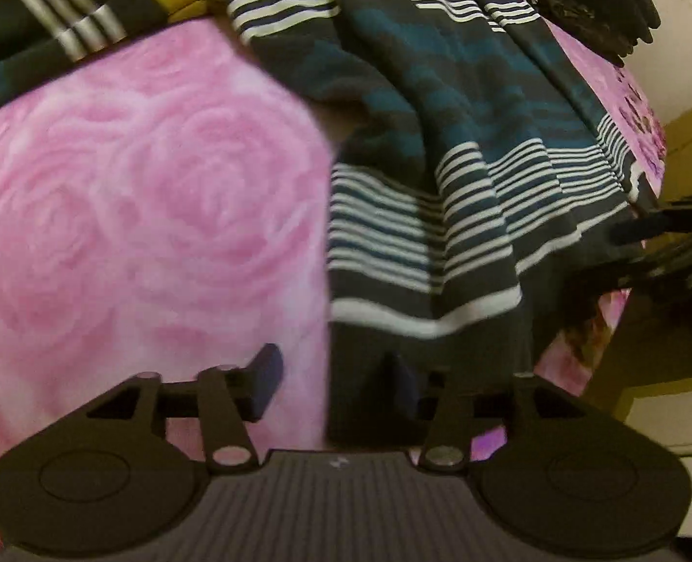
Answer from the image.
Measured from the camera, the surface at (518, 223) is 0.216 m away.
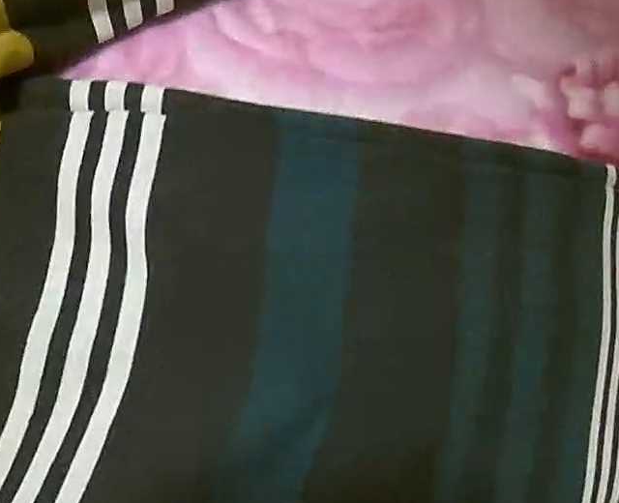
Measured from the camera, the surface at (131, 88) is 0.261 m away.
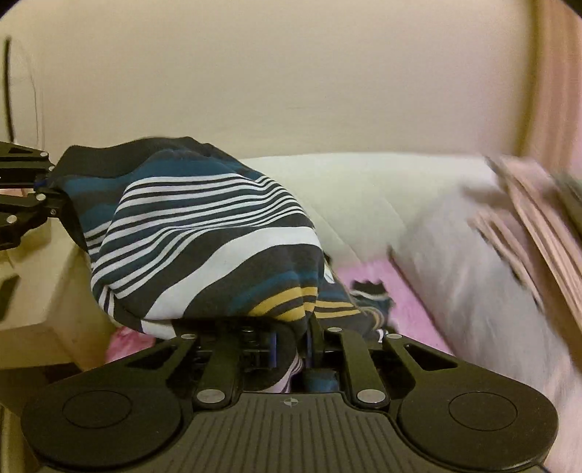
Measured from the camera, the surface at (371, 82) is 0.650 m away.
